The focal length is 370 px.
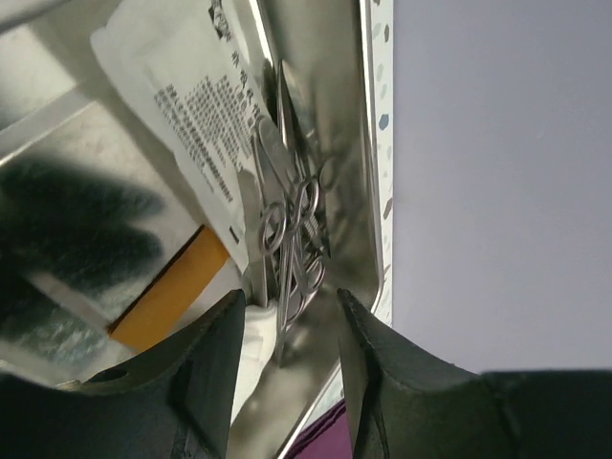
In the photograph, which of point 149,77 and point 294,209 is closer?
point 149,77

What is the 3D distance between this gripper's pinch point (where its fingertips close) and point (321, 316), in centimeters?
12.5

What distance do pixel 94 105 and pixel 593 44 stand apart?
0.220 m

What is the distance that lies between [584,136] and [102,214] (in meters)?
0.245

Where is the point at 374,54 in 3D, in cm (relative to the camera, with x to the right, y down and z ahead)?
(3.7, -10.7, 22.3)

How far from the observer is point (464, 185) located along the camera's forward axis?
287 mm

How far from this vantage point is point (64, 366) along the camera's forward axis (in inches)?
5.06

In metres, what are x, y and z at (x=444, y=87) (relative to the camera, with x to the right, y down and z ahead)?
(0.087, -0.095, 0.244)

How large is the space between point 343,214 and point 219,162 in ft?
0.293

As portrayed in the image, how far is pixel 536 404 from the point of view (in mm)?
32

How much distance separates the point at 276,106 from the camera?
16.9 centimetres

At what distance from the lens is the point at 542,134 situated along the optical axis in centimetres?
22.4

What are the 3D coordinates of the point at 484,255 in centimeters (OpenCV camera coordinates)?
(15.1, 2.0, 32.5)

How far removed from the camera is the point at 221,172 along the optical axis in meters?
0.148

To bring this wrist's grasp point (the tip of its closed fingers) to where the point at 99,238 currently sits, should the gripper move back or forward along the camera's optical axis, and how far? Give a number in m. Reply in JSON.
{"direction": "back", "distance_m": 0.026}

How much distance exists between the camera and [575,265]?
0.892 feet

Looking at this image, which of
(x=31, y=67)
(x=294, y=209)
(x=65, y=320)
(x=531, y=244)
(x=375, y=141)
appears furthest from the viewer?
(x=531, y=244)

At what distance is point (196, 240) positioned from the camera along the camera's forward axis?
15.5cm

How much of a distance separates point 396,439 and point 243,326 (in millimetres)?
91

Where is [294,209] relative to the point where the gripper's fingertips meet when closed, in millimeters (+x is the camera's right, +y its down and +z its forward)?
(-2, -37, 52)

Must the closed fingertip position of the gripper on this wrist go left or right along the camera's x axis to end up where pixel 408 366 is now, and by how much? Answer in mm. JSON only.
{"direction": "right", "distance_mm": 28}

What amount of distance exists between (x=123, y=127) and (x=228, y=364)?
0.260 feet

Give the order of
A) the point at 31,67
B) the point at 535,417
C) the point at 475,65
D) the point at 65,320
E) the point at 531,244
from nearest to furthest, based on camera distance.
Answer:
the point at 535,417 < the point at 31,67 < the point at 65,320 < the point at 475,65 < the point at 531,244

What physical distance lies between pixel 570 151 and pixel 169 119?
0.736 feet

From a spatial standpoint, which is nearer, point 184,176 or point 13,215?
point 13,215

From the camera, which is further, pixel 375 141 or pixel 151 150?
pixel 375 141

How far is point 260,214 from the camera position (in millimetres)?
178
